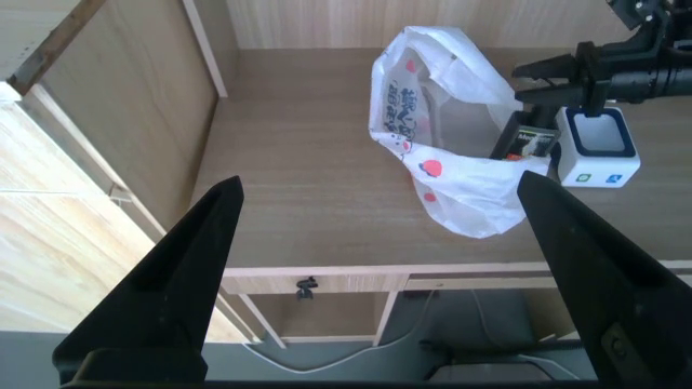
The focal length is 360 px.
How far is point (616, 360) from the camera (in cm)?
8.2
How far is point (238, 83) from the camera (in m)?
0.67
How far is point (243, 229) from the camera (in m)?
0.50
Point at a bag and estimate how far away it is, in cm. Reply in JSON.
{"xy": [443, 103], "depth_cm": 63.5}
